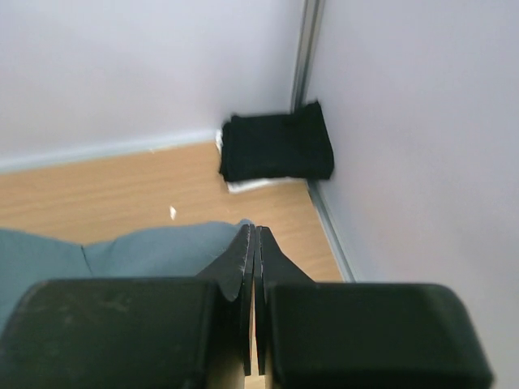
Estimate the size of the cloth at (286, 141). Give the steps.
Actual size: about 23.5 cm
Edge pixels: (223, 143), (328, 140)
Size in the image = sqrt((328 - 223)^2 + (143 - 140)^2) = 105 px
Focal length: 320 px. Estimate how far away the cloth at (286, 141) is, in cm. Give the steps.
Depth = focal length * actual size / size in the image = 320 * 23.5 / 105 = 71.6 cm
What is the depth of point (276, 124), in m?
0.728
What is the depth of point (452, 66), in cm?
33.3
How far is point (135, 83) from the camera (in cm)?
66.0
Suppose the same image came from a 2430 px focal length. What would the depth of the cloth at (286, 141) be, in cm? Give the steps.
Depth = focal length * actual size / size in the image = 2430 * 23.5 / 105 = 543.9 cm
